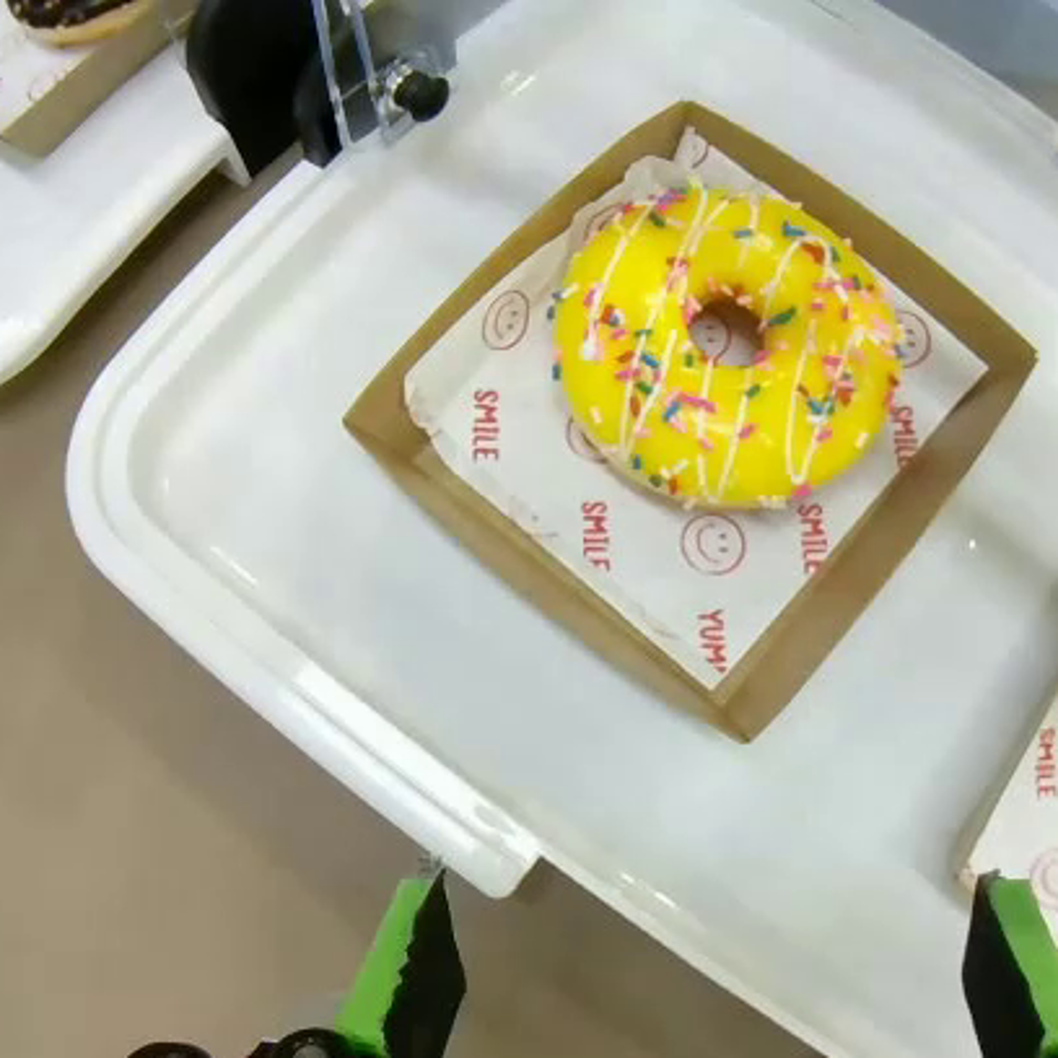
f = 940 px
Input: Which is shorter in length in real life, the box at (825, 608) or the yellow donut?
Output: yellow donut
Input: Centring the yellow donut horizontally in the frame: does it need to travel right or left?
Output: left
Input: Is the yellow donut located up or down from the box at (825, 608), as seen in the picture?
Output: up
